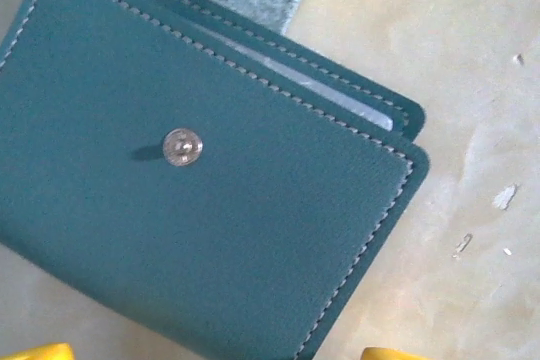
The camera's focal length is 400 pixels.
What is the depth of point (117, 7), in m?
0.093
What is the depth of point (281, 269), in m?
0.092
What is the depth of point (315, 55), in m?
0.096
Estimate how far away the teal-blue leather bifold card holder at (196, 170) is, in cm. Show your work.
Real size: about 7.9 cm
Edges: (108, 306), (257, 25)
Apparent size = sqrt((257 - 108)^2 + (306 - 25)^2) = 318 px
Depth = focal length * real size / apparent size = 400 * 7.9 / 318 = 9.9 cm
